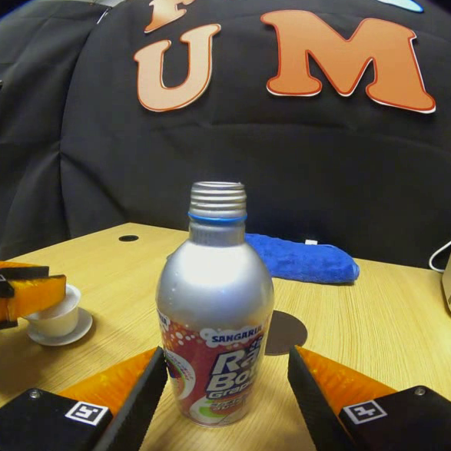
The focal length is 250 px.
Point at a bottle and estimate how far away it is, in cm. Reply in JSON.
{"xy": [213, 300], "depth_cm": 9.1}
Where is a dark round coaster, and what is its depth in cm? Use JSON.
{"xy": [289, 331], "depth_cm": 25.3}
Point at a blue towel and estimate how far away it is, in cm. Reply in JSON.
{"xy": [296, 260], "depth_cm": 38.9}
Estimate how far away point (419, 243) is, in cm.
37.5
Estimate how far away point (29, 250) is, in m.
0.68
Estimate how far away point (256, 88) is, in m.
0.39
